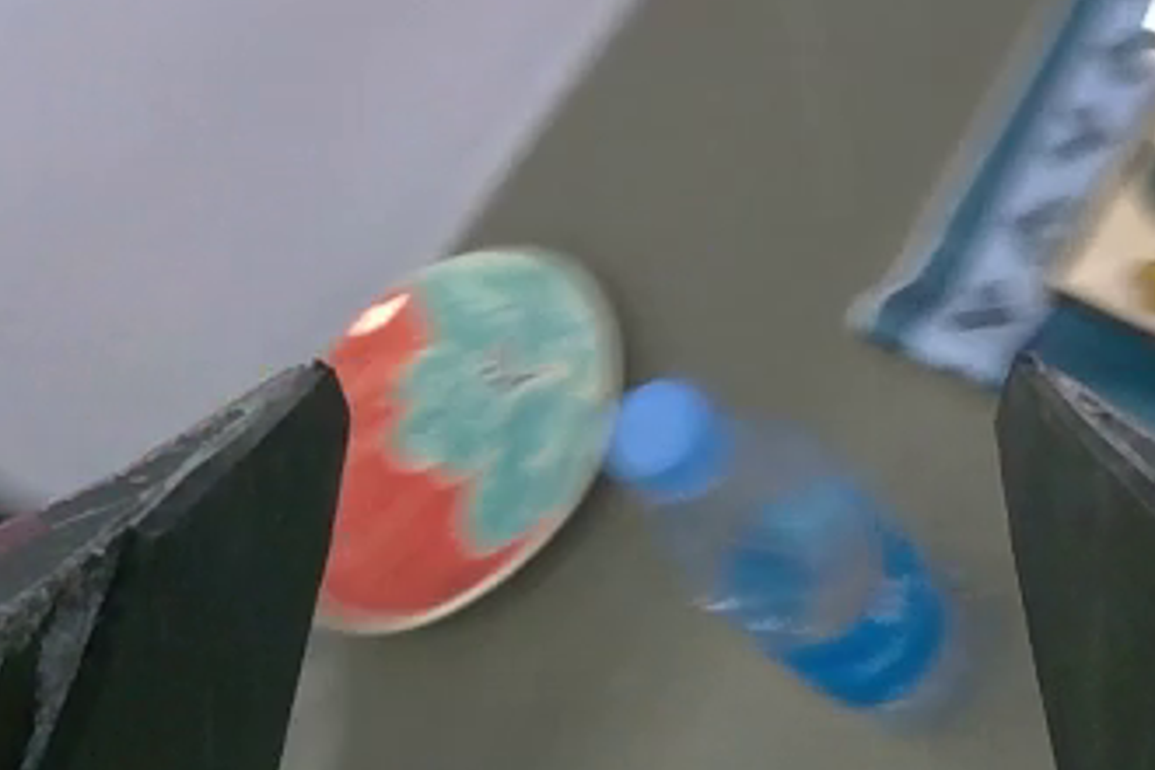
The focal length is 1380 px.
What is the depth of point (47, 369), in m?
0.76
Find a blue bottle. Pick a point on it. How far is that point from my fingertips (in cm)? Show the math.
Where the fingertips would meet: at (672, 394), depth ~ 14.9 cm
Blue bottle: at (771, 530), depth ~ 43.6 cm
Ahead = object depth - fingertip depth = 43.6 - 14.9 = 28.7 cm
Right of the fingertips ~ 2.4 cm
Down from the fingertips ~ 8.2 cm
Straight-line distance = sqrt(ahead**2 + right**2 + down**2) = sqrt(28.7**2 + 2.4**2 + 8.2**2) = 29.9 cm
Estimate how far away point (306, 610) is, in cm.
13.4
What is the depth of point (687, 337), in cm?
71.7
